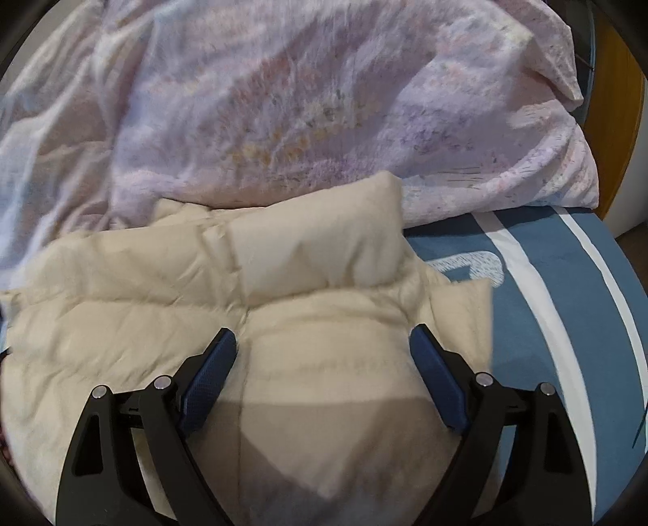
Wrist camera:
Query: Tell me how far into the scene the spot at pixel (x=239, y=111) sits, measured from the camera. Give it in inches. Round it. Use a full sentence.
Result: The distance between the lens and the spot at pixel (x=239, y=111) is 5 in.
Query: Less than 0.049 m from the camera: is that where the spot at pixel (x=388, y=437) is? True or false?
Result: false
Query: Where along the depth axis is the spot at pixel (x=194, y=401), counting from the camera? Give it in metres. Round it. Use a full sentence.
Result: The camera is separated from the spot at pixel (x=194, y=401) by 0.07 m.
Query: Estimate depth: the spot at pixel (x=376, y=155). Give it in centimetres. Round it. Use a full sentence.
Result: Seen from the camera, the spot at pixel (x=376, y=155) lies at a depth of 15 cm.
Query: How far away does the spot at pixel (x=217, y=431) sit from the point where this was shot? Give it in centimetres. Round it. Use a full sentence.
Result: The z-distance from the camera to the spot at pixel (x=217, y=431) is 7 cm.
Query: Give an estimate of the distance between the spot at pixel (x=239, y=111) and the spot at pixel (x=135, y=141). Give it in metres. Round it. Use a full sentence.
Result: Measured point to point, the spot at pixel (x=239, y=111) and the spot at pixel (x=135, y=141) are 0.11 m apart.
